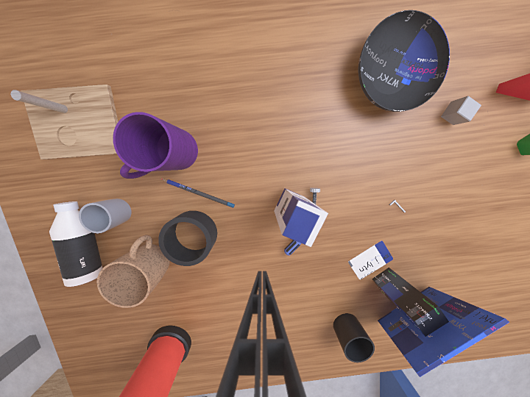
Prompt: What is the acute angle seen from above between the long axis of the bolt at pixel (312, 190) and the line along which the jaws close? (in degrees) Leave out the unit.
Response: 89

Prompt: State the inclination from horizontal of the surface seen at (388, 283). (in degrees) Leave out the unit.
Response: 90

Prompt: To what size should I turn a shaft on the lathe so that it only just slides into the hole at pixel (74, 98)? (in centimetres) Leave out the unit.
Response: 1.7

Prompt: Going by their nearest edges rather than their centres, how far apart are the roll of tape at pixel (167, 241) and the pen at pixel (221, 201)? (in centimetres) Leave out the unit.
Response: 3.2

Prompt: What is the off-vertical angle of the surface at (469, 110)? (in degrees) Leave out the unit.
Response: 90

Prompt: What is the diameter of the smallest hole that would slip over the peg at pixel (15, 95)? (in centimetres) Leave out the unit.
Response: 1.4

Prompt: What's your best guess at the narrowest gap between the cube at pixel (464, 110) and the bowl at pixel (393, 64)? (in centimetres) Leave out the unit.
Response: 5.7

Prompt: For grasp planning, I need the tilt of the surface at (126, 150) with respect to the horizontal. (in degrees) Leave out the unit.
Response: 90

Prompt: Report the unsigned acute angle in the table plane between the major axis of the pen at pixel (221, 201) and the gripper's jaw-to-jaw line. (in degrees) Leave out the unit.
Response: 21

